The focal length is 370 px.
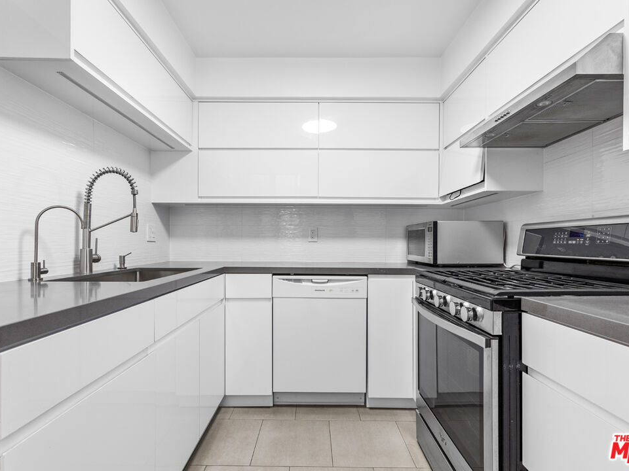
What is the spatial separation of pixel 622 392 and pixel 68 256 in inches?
76.2

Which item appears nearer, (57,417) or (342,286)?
(57,417)

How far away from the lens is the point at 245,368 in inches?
88.7

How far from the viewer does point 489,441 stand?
113cm

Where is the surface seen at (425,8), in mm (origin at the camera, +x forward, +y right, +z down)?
(1977, 594, -1216)

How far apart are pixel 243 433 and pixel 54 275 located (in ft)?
4.09

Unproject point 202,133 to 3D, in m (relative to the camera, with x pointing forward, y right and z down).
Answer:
(2.52, -0.78, -0.70)

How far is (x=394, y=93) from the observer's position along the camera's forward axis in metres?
2.47

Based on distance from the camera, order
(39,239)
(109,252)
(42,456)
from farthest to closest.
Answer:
(109,252) → (39,239) → (42,456)

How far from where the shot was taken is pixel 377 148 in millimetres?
2531

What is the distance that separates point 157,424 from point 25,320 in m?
0.78

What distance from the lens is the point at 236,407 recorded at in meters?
2.30

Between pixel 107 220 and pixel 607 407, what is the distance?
2126 millimetres

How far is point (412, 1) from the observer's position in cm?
192

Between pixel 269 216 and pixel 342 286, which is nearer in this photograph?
pixel 342 286

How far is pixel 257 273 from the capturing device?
2.27m

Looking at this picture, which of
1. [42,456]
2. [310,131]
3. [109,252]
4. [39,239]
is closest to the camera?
[42,456]

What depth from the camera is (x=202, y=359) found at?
1.81 metres

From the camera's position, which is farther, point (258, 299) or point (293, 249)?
point (293, 249)

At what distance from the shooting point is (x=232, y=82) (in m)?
2.47

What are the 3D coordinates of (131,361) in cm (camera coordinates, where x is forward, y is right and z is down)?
(109, -55, 38)

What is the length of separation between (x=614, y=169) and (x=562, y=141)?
357 mm

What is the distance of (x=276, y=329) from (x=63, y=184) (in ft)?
4.46
